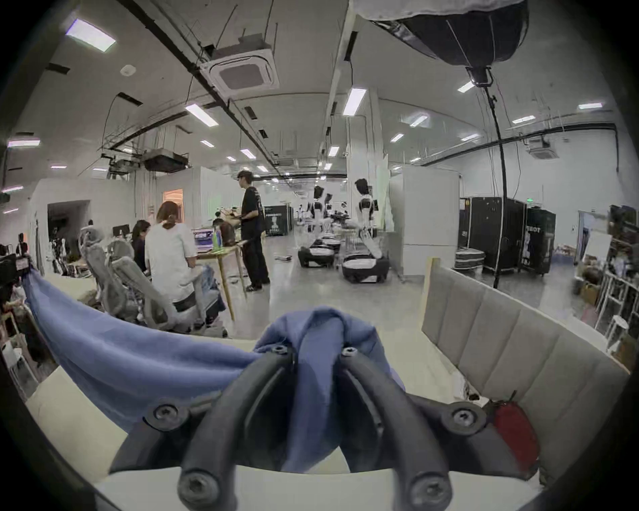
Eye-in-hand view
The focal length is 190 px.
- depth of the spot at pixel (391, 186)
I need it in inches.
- I'd estimate 130 in.
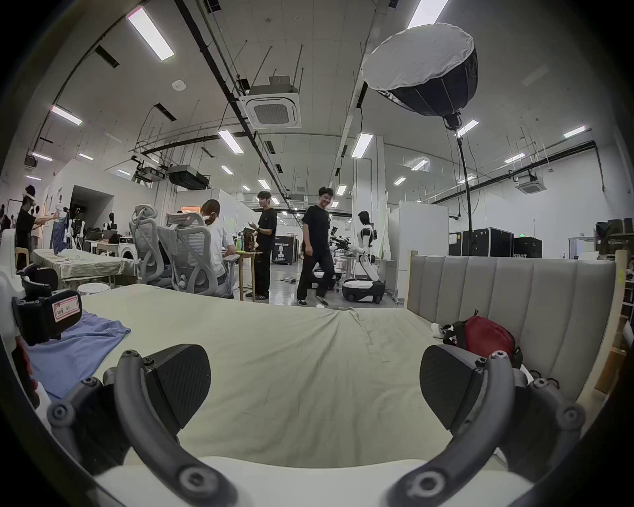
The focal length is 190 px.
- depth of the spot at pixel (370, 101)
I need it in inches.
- I'd estimate 157 in.
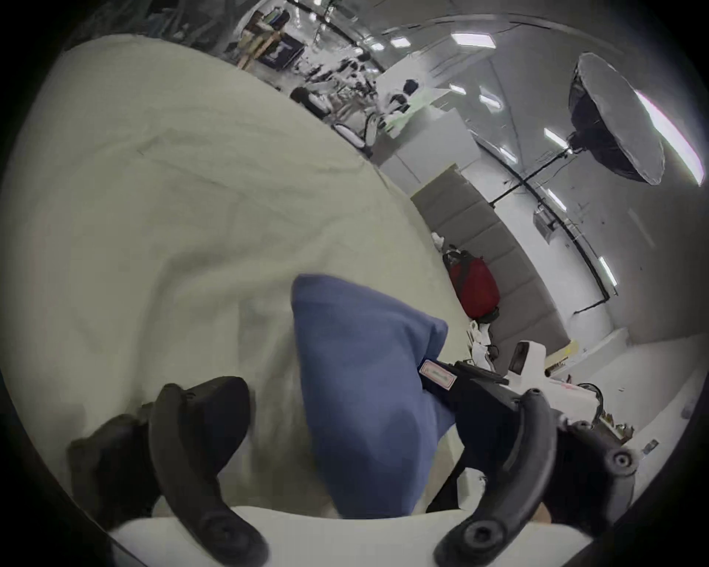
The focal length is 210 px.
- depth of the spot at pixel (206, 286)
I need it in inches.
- I'd estimate 4 in.
